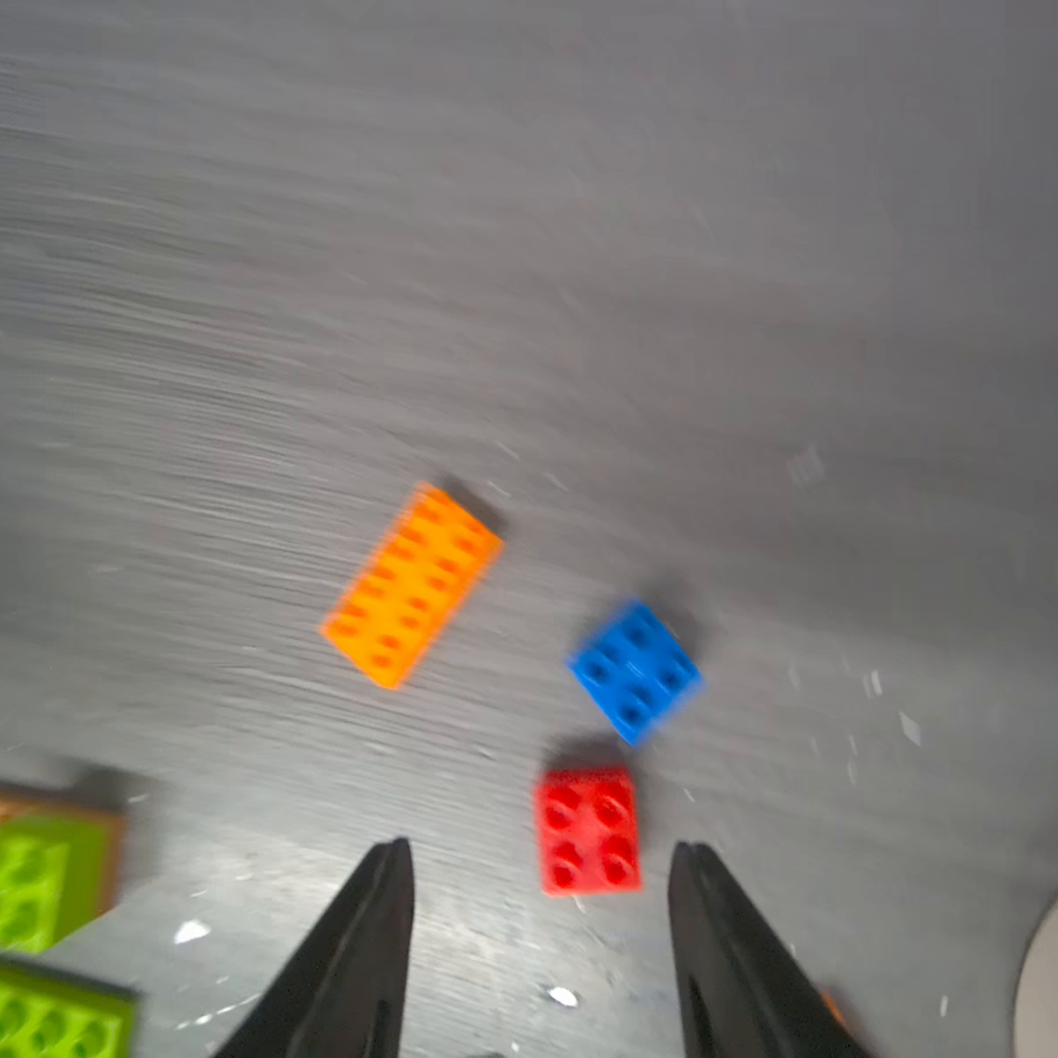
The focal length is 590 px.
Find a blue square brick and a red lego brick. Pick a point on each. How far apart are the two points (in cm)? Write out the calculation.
Blue square brick: pixel (631, 666), depth ≈ 18.6 cm
Red lego brick: pixel (584, 802), depth ≈ 18.5 cm
Offset in the image plane ≈ 4.2 cm
Depth offset = 18.6 - 18.5 = 0.1 cm
Distance = √(offset in the image plane² + depth offset²) = √(4.2² + 0.1²) = 4.2 cm
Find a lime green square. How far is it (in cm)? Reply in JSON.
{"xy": [32, 872], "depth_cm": 19.6}
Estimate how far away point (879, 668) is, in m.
0.196
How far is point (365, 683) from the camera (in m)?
0.217
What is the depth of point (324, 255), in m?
0.236
